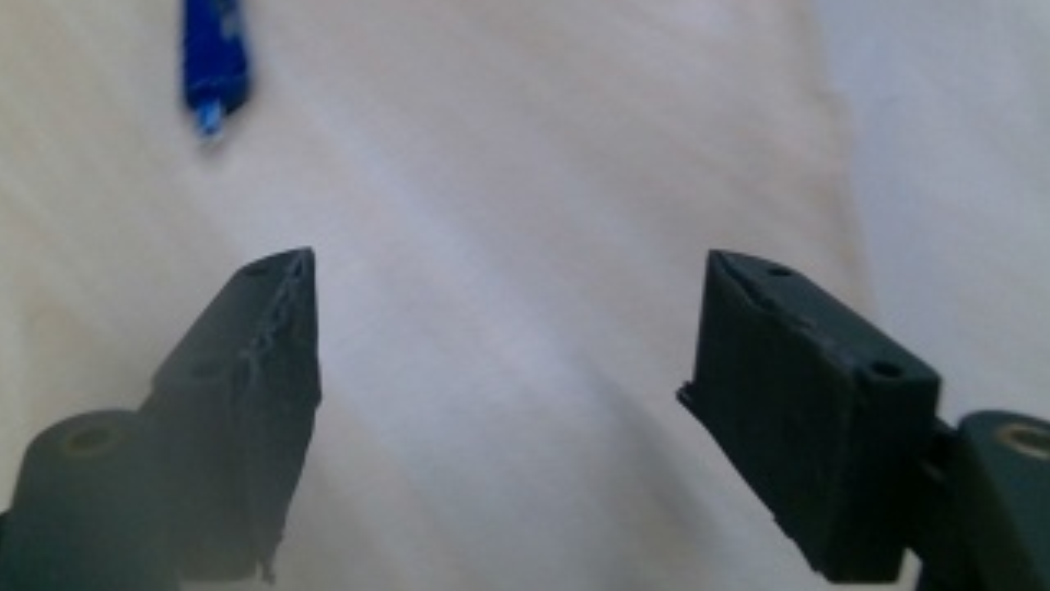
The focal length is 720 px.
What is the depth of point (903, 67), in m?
0.170
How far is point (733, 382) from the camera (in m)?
0.090
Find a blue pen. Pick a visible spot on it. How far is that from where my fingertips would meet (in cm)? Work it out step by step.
Where the fingertips would meet: at (501, 300), depth ≈ 11.2 cm
Blue pen: at (218, 54), depth ≈ 16.4 cm
Forward = object depth − fingertip depth = 16.4 − 11.2 = 5.2 cm
Right of the fingertips ≈ -6.1 cm
Down from the fingertips ≈ -5.3 cm
Distance = √(forward² + right² + down²) = √(5.2² + (-6.1)² + (-5.3)²) = 9.6 cm
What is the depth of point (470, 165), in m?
0.156
